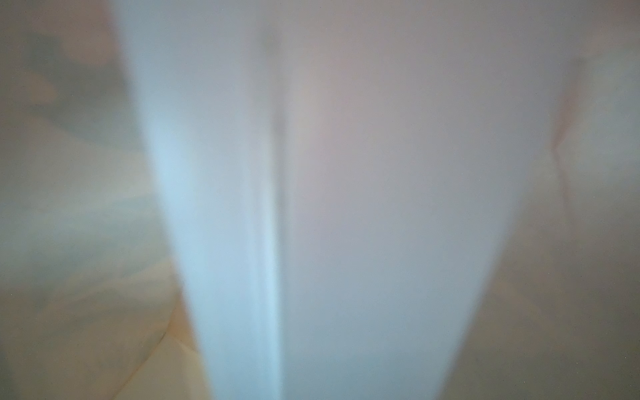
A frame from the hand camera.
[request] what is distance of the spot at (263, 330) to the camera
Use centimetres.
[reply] 8.8
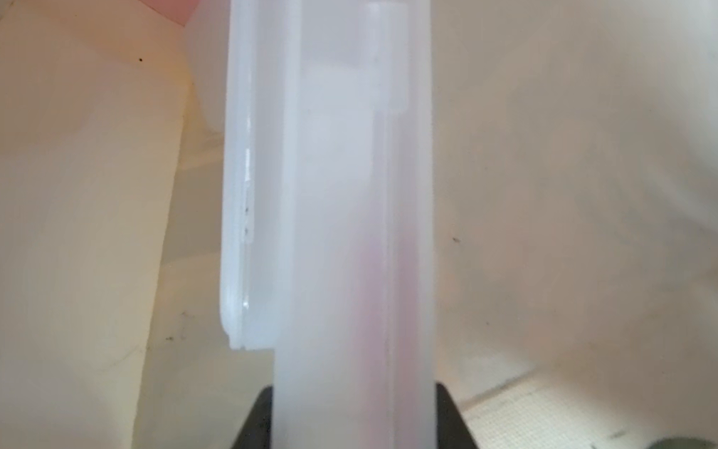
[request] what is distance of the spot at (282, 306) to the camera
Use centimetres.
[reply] 8.7
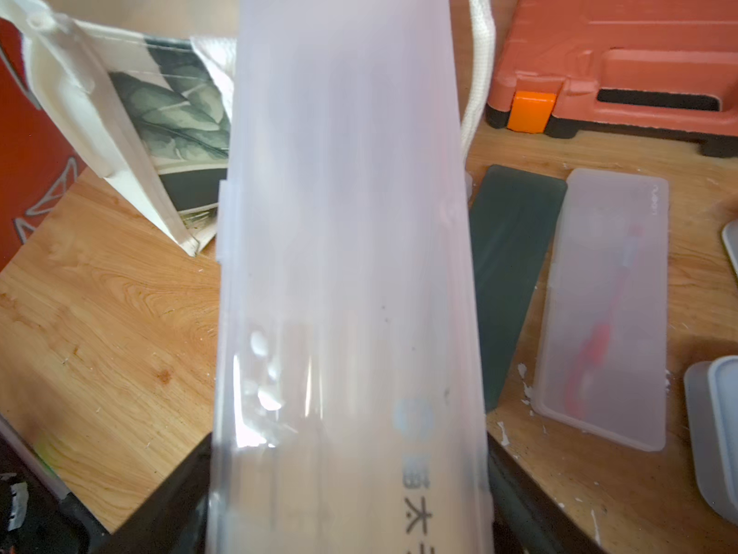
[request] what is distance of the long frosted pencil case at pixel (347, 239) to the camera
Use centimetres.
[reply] 9.5
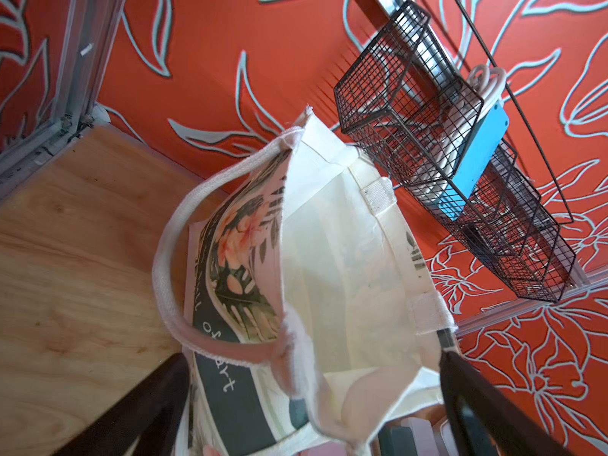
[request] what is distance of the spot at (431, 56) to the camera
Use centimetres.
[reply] 32.7
